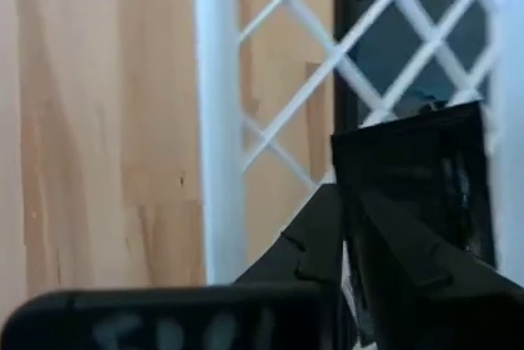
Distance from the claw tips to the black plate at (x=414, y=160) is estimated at 0.022m.
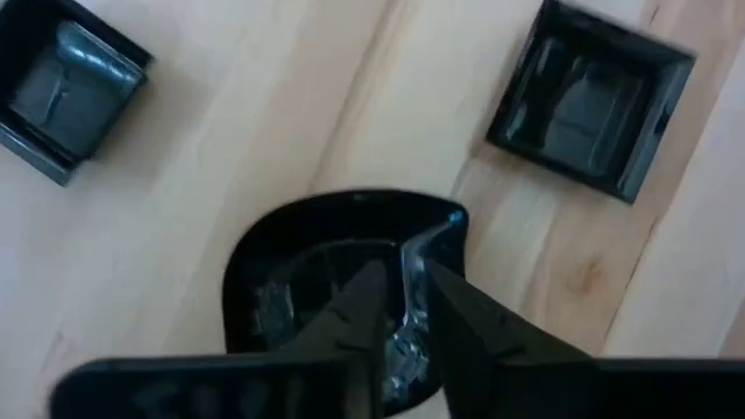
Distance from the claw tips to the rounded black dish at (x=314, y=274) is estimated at 0.044m.
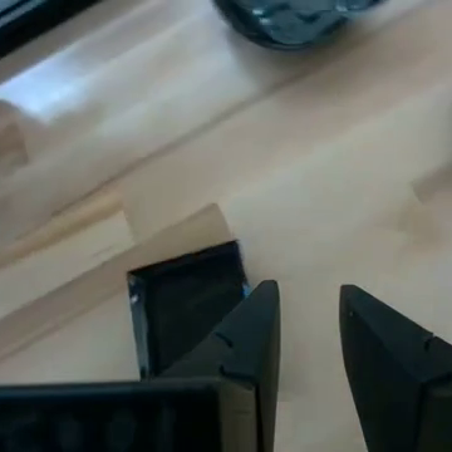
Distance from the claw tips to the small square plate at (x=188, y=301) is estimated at 0.109m.
